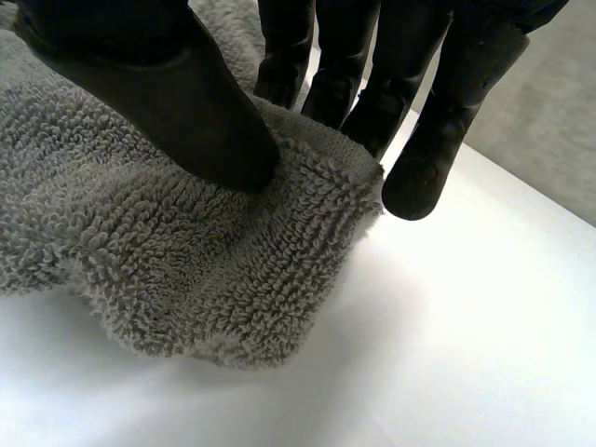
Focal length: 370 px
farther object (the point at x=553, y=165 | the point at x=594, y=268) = The point at x=553, y=165.
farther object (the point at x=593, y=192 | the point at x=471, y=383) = The point at x=593, y=192.
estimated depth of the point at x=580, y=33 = 50 cm.
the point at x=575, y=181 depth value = 53 cm.
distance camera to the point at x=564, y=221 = 52 cm.
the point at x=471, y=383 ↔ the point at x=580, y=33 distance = 50 cm.
